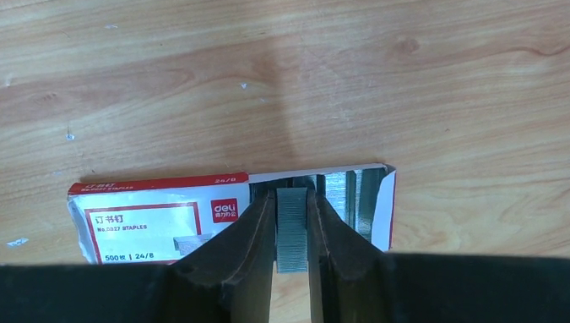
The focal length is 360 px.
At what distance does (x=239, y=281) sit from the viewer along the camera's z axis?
62 millimetres

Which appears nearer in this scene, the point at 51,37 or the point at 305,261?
the point at 51,37

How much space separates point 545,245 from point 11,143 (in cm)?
24.1

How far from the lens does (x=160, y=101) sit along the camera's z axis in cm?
13.7

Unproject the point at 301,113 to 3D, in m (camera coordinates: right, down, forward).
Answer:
(0.007, -0.019, 0.143)

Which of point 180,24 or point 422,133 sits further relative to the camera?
point 422,133

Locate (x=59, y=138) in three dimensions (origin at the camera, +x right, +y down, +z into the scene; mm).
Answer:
(-86, -9, 138)

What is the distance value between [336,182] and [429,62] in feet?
0.196

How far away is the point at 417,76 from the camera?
0.142 meters

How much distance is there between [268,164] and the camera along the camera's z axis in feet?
0.489

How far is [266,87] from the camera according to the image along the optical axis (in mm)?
138

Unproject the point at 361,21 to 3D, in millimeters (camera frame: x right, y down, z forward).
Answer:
(28, -52, 133)

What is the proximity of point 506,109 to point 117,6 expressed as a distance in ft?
0.511

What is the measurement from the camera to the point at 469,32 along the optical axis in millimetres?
137

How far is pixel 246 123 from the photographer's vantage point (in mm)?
142

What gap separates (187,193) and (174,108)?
0.033m

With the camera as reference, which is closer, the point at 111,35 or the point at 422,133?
the point at 111,35

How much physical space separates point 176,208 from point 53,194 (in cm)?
5.1

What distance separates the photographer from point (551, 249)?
0.177m

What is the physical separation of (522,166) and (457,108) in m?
0.045

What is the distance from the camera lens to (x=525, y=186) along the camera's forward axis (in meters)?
0.163
